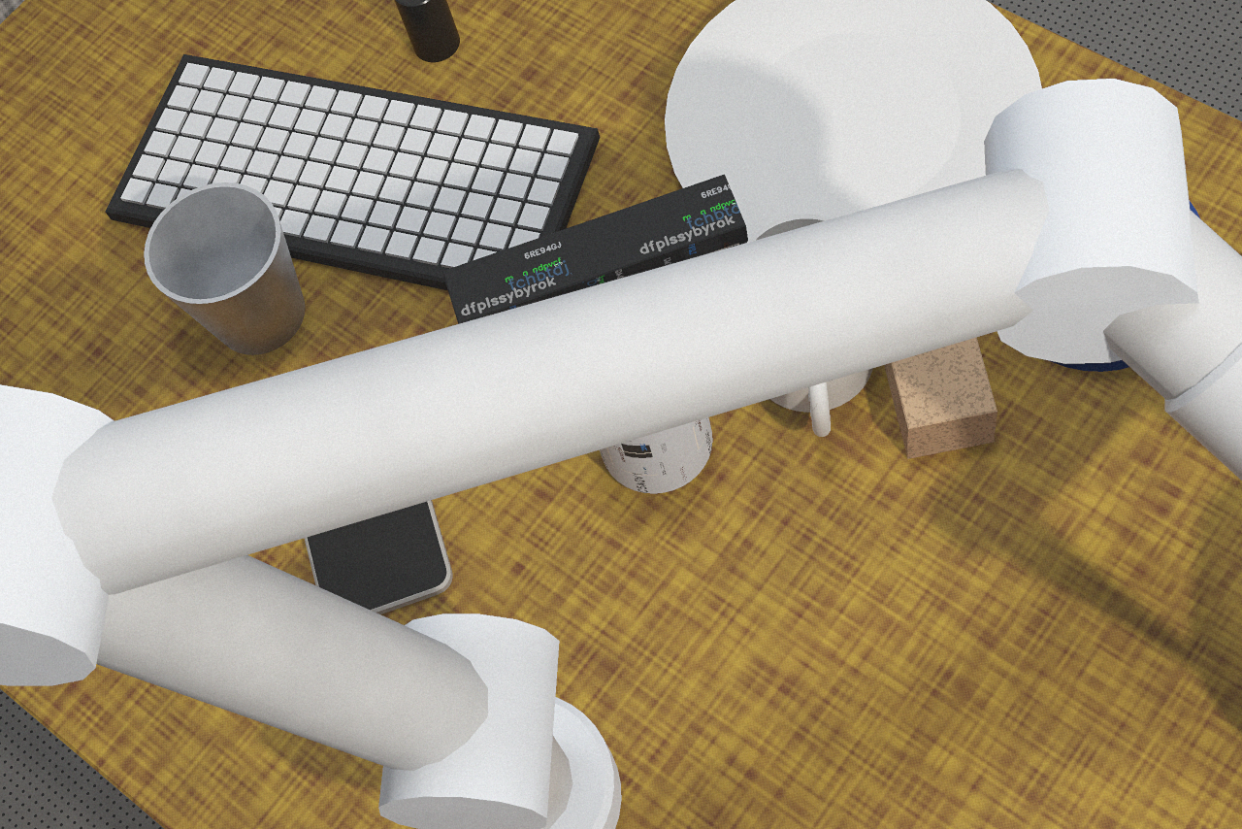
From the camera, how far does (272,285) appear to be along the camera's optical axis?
3.340 ft

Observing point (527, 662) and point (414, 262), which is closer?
point (527, 662)

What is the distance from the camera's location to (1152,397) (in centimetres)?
98.1

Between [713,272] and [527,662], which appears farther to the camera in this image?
[527,662]

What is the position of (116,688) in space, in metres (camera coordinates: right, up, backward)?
(-0.290, -0.158, -0.993)

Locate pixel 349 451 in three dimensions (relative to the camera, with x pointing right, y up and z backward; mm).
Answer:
(-95, -13, -604)

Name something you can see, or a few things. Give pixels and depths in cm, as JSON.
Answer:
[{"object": "cup", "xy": [223, 258], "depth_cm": 107.9}, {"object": "plate", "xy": [841, 101], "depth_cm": 109.6}]

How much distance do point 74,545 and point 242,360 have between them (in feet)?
1.64

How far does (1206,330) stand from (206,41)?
0.78 metres

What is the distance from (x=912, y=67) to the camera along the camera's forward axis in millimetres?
1099

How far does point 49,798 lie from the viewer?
6.366 ft

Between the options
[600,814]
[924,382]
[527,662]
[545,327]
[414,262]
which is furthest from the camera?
[414,262]

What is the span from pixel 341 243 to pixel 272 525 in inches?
19.80

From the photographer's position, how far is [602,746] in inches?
35.55

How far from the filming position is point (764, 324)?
62.9cm

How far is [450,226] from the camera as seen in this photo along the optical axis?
108.0 cm

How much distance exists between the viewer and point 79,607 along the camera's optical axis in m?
0.59

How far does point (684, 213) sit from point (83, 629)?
48.2cm
